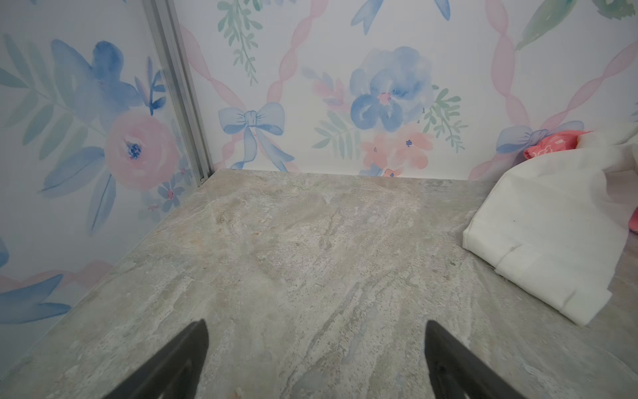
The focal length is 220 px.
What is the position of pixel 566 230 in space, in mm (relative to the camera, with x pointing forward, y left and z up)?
(312, -352, -34)

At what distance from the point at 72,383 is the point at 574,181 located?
658 millimetres

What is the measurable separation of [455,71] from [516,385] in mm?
423

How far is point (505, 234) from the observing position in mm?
295

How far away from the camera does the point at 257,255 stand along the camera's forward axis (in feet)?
0.941

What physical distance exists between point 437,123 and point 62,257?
60.5 cm

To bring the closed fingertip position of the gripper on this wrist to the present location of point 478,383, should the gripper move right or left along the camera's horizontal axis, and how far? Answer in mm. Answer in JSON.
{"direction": "right", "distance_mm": 47}

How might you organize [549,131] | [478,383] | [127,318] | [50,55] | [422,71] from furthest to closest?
[549,131] > [422,71] > [50,55] > [127,318] > [478,383]

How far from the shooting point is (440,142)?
45.2 cm

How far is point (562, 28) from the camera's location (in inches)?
13.90

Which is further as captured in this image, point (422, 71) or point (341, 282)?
point (422, 71)

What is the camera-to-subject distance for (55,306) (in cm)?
26.3

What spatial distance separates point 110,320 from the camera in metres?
0.219

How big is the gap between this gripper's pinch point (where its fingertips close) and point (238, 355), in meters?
0.138

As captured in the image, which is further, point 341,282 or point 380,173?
point 380,173

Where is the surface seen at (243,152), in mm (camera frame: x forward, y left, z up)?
(503, 161, 109)

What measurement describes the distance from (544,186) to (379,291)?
1.150ft

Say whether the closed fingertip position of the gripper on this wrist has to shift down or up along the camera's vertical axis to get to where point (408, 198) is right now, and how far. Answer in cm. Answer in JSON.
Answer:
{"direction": "up", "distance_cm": 6.0}

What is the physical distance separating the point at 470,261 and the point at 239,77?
18.65 inches

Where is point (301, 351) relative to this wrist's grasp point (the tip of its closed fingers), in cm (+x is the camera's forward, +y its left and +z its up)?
(10.2, 1.0, -6.9)

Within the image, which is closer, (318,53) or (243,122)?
(318,53)

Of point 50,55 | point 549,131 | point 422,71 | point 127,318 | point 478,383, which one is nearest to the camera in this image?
point 478,383

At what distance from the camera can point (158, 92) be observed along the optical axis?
1.308 feet

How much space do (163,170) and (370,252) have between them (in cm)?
39.8

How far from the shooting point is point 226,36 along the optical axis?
398 millimetres

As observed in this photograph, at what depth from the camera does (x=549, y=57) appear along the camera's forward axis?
372mm

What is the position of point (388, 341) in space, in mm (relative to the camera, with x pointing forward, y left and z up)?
(202, -67, -116)
